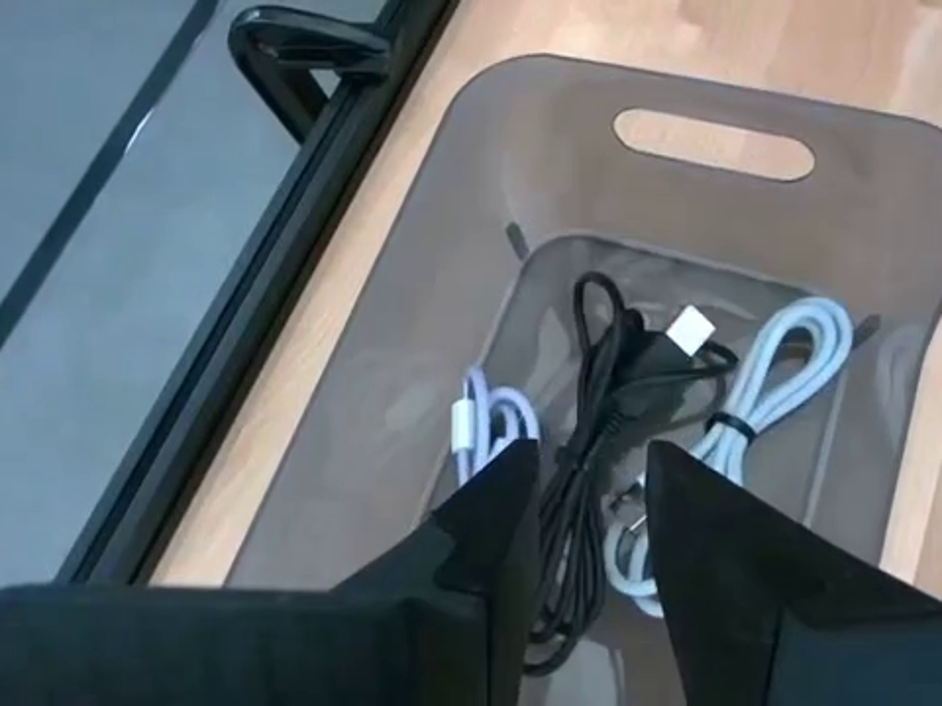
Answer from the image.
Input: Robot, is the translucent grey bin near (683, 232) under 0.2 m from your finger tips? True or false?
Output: true
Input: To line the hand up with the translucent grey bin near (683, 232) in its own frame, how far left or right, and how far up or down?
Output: 0.043 m to the right, 0.020 m up
